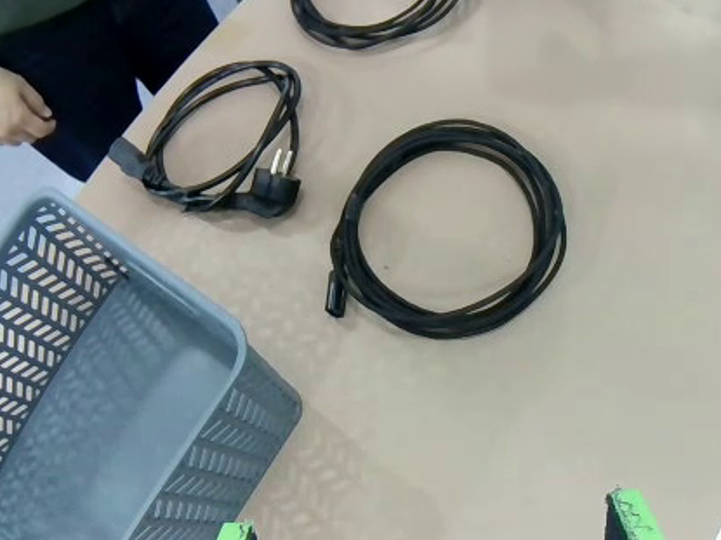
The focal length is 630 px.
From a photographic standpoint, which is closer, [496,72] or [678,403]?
[678,403]

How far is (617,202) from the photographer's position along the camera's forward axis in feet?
1.432

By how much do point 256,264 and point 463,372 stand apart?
0.178m

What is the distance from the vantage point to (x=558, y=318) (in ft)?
1.346

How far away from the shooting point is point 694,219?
16.47 inches

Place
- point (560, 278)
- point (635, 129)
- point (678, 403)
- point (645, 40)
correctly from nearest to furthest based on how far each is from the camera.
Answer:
point (678, 403) < point (560, 278) < point (635, 129) < point (645, 40)

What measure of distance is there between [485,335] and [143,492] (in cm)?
27.2

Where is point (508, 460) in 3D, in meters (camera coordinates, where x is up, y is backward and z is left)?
(-0.122, -0.379, -0.093)

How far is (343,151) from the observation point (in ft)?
1.650

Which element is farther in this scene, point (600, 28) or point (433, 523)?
point (600, 28)

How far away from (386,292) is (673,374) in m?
0.204

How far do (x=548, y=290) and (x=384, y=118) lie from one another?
0.198 metres

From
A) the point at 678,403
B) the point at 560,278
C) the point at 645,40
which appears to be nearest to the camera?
the point at 678,403

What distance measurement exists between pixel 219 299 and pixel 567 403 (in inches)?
10.46

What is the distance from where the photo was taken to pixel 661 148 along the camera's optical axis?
1.471 ft

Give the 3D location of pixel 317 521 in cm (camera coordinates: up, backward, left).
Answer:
(-16.4, -38.9, 3.2)

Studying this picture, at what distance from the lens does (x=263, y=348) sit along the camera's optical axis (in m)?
0.448

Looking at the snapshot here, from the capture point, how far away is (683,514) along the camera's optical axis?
33.9 centimetres

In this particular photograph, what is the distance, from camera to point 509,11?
1.754 ft

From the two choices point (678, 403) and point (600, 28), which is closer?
point (678, 403)

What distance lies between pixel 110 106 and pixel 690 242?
76.4 centimetres

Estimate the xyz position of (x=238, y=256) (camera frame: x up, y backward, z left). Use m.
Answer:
(0.012, -0.484, 0.095)

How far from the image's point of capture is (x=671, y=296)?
1.310 feet
